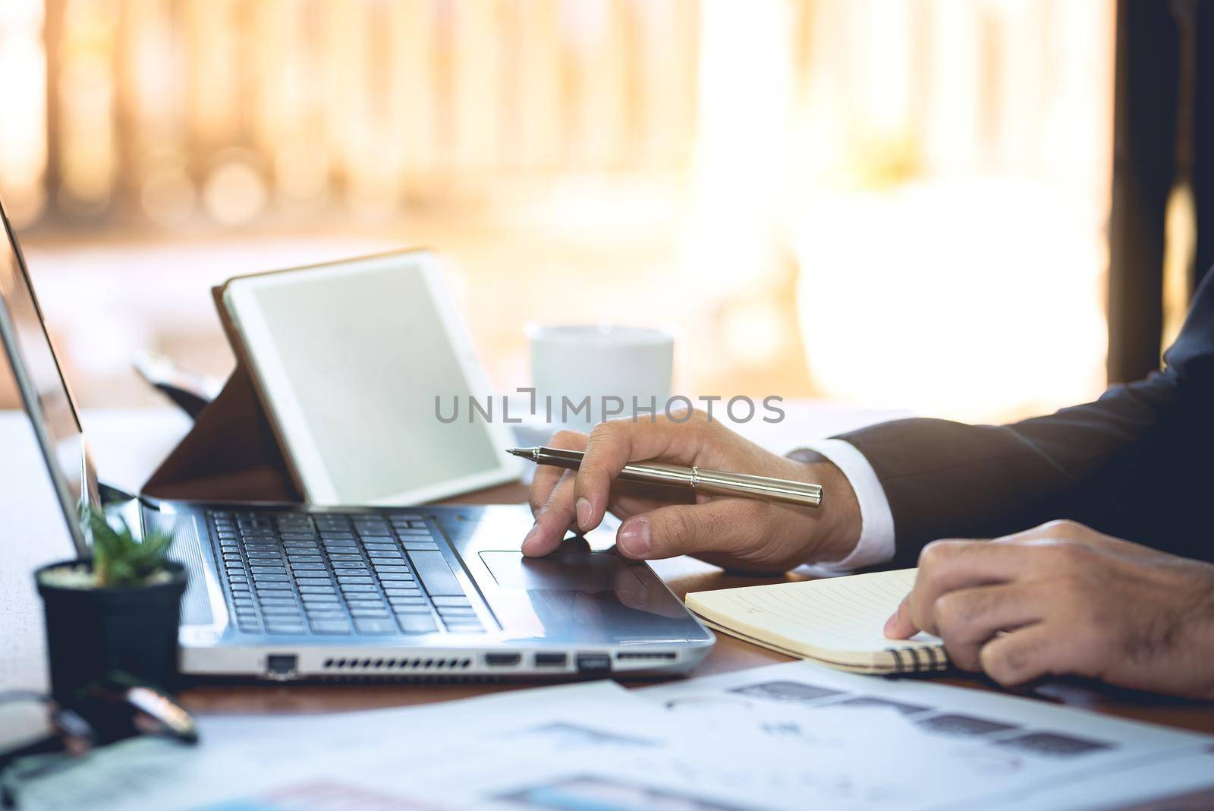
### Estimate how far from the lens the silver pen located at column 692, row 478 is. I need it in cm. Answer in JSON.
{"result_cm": 86.2}

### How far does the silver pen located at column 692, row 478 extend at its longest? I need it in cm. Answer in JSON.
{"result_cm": 14.3}

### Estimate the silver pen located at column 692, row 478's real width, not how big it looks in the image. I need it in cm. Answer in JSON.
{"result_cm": 0.9}

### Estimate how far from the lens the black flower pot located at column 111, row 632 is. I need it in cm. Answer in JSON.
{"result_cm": 66.2}

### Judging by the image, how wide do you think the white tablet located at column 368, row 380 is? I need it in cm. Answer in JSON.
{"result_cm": 12.5}

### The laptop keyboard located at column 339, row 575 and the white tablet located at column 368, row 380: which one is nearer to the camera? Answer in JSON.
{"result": "laptop keyboard"}

